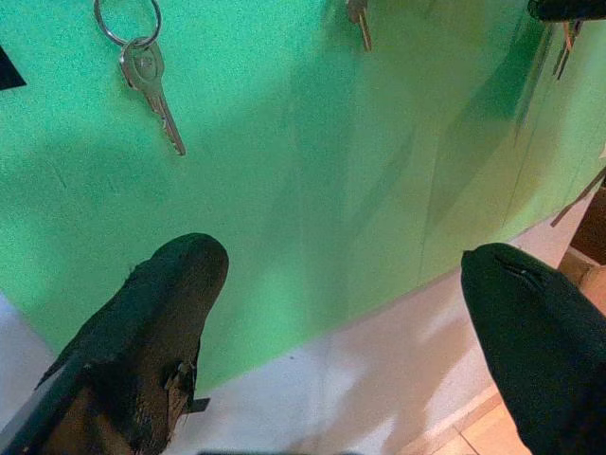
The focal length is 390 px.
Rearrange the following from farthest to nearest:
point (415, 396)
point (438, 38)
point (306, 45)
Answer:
1. point (415, 396)
2. point (438, 38)
3. point (306, 45)

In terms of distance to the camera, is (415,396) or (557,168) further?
(415,396)

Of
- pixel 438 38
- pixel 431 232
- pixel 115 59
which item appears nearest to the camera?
pixel 115 59

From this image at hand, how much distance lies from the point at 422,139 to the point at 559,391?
0.764 ft

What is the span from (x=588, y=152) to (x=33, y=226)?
1.628 feet

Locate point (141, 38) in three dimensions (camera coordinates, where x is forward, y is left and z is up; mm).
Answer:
(158, 68, 77)

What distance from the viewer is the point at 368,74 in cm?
22.5

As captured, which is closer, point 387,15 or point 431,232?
point 387,15

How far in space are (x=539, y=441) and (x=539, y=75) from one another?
0.310 metres

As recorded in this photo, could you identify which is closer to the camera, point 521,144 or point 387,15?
point 387,15

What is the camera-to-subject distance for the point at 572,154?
1.307 feet

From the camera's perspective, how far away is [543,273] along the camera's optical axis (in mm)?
77

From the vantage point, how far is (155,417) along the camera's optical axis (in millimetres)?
66

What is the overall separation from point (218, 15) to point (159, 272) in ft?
0.462

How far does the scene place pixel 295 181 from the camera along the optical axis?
0.242 m

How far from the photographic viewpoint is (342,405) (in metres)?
0.476

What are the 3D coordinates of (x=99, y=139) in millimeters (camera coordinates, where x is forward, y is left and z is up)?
(173, 93, 39)

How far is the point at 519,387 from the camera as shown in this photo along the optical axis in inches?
2.85

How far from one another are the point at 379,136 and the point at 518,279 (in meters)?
0.190

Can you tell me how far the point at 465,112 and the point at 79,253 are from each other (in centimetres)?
26.6

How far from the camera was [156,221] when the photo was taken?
8.25 inches

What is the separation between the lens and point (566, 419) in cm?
6.3

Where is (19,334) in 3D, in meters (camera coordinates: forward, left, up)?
(0.207, 0.155, -0.058)
